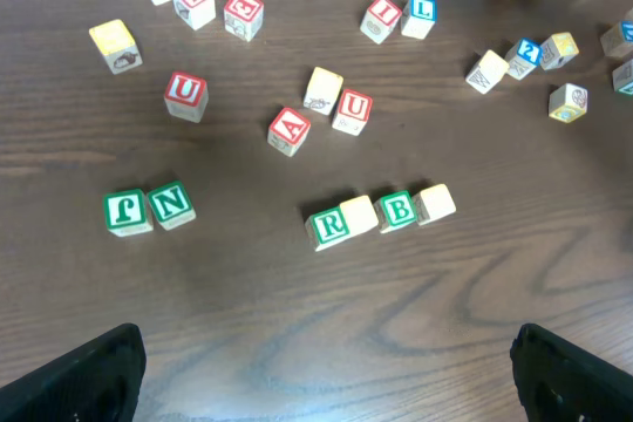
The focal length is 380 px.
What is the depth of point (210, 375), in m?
0.318
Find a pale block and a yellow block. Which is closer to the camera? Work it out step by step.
Pale block: pixel (326, 82), depth ≈ 37.6 cm
Yellow block: pixel (109, 34), depth ≈ 34.2 cm
Depths: 34.2 < 37.6
Answer: yellow block
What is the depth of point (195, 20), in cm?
38.4
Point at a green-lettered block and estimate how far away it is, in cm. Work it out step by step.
Pixel: (170, 203)
Endpoints: (162, 186), (180, 224)
Apparent span = √((180 − 162)² + (224 − 186)²) = 42 px
Real span ≈ 3.5 cm
Depth = focal length × real span / apparent span = 380 × 3.5 / 42 = 31.7 cm
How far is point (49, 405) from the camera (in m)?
0.066
